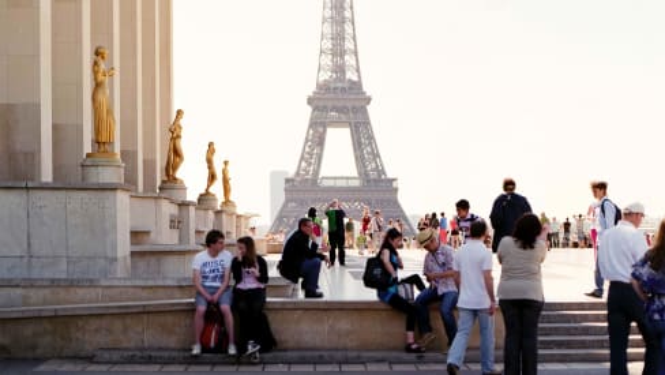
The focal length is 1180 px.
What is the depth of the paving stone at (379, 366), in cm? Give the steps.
Edges: (366, 367), (389, 366)
Actual size: about 28.7 cm
Apparent size = sqrt((389 - 366)^2 + (367 - 366)^2) = 23 px
Distance = focal length * actual size / apparent size = 1180 * 28.7 / 23 = 1472.4 cm
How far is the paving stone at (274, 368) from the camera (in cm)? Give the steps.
Edges: (263, 367), (288, 367)
Actual size: about 31.1 cm
Apparent size = 288 - 263 = 25 px
Distance = focal length * actual size / apparent size = 1180 * 31.1 / 25 = 1467.9 cm
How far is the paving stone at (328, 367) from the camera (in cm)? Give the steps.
Edges: (313, 367), (340, 367)
Actual size: about 32.5 cm
Apparent size = 340 - 313 = 27 px
Distance = focal length * actual size / apparent size = 1180 * 32.5 / 27 = 1420.4 cm
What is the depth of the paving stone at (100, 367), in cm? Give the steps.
Edges: (86, 367), (110, 367)
Actual size: about 28.9 cm
Apparent size = 110 - 86 = 24 px
Distance = focal length * actual size / apparent size = 1180 * 28.9 / 24 = 1420.9 cm
